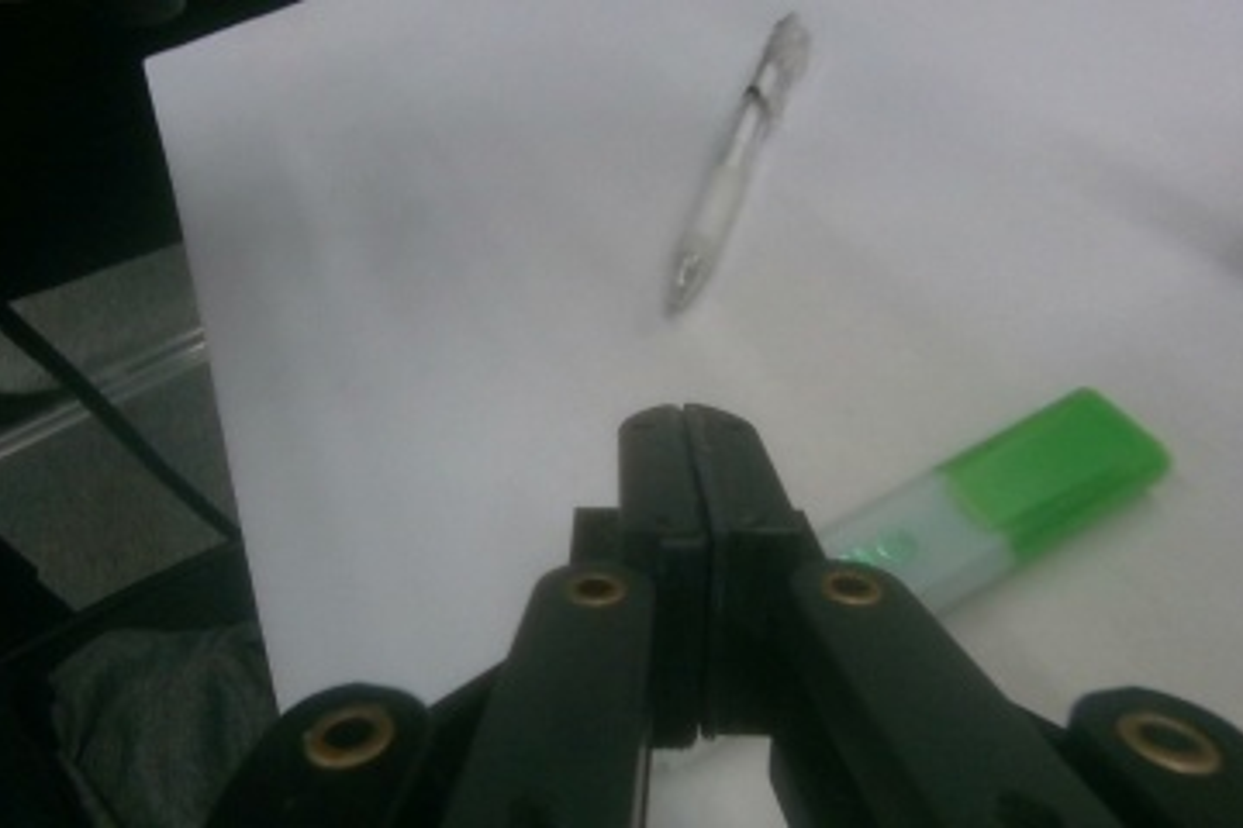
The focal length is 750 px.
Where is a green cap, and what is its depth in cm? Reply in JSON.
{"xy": [1047, 474], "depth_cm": 14.5}
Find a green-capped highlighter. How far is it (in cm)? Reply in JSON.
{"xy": [971, 519], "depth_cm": 14.2}
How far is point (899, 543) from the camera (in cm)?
14.1
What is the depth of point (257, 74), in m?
0.335
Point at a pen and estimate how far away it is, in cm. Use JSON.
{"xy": [785, 56], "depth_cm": 26.1}
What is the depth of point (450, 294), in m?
0.226
